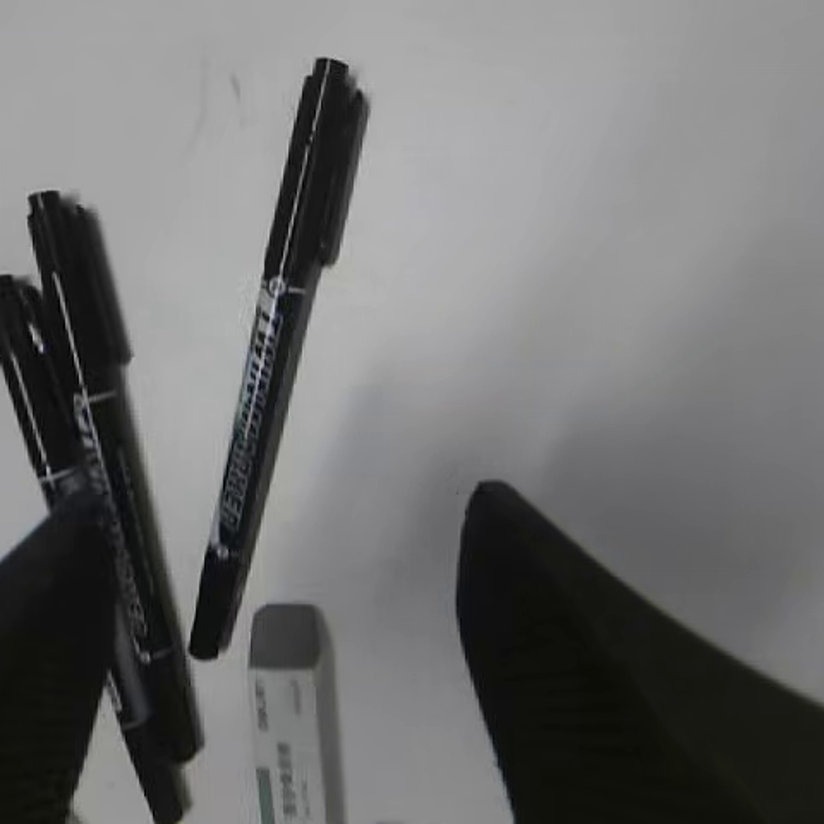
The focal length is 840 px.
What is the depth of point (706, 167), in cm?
16.9
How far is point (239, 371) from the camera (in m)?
0.194
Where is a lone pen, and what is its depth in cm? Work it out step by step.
Position in the image: (268, 356)
Opposite edges: (212, 657), (344, 64)
Apparent size = √((344 − 212)² + (657 − 64)²) = 608 px
Actual size ≈ 13.7 cm
Distance from the camera = focal length × actual size / apparent size = 840 × 13.7 / 608 = 18.9 cm
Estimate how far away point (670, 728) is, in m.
0.066
